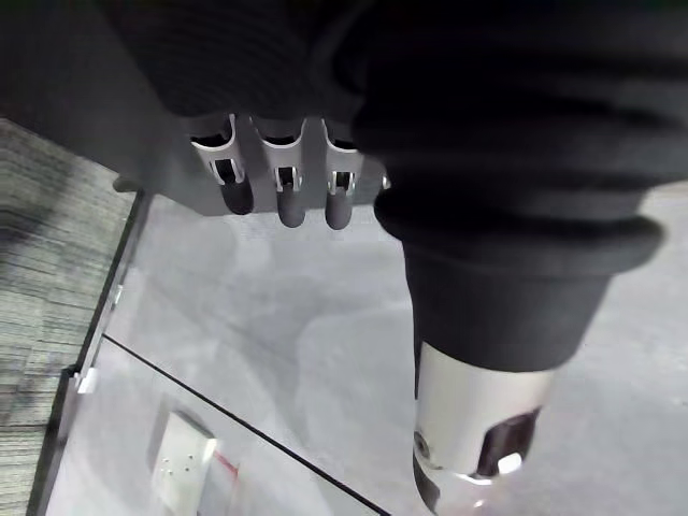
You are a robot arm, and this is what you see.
Could you estimate how far the spot at x=58, y=184 is from the camera?

about 52.5 centimetres

Depth estimate for the spot at x=419, y=353, please.

about 6.9 centimetres

Does the spot at x=198, y=143 sit beyond the 9 centimetres mark from the camera? True or false?

true

is the camera less than 7 centimetres away from the spot at x=544, y=312
True or false?

true

What's the range from the camera to the spot at x=272, y=63?

about 6.0 centimetres

